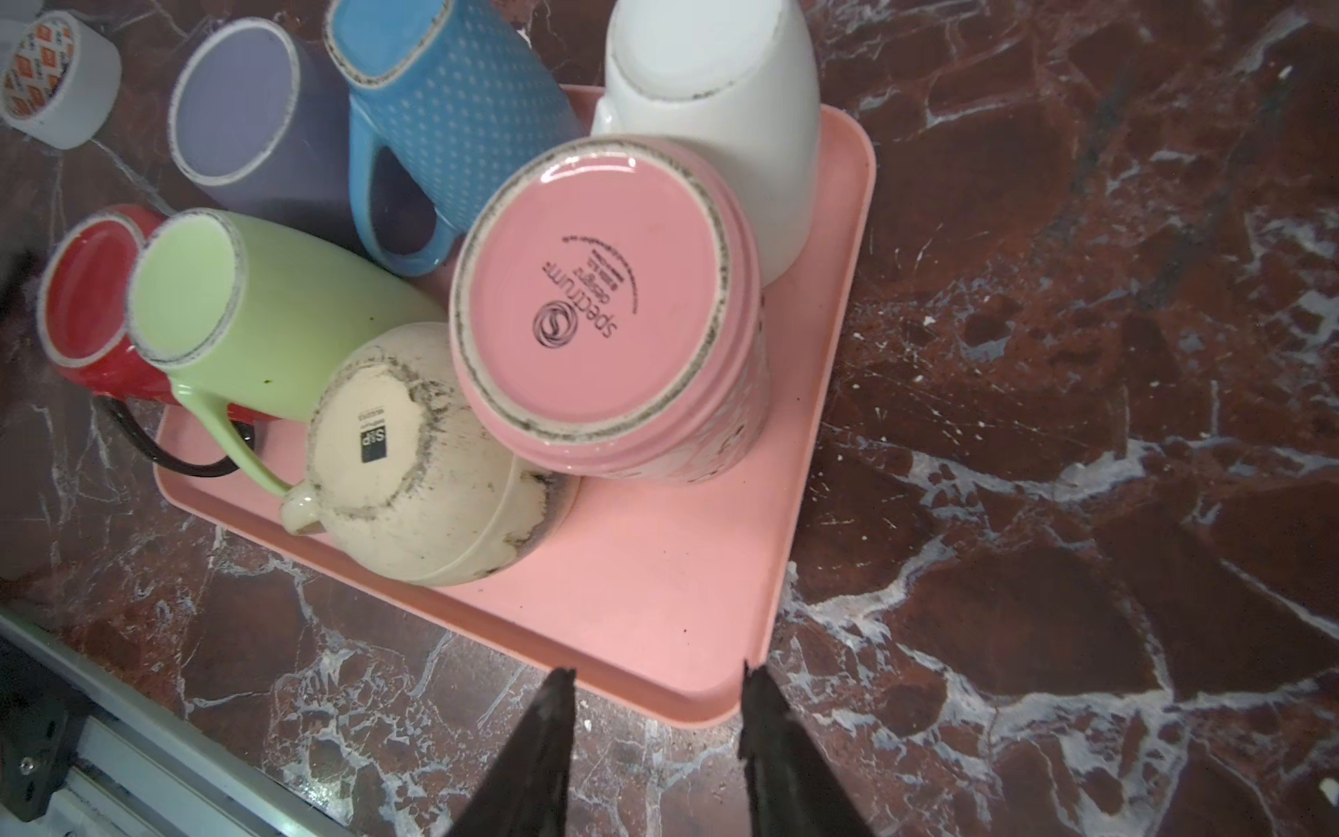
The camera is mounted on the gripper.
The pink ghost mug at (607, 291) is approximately 8.1 cm in width.
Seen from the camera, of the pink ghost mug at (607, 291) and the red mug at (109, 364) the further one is the red mug.
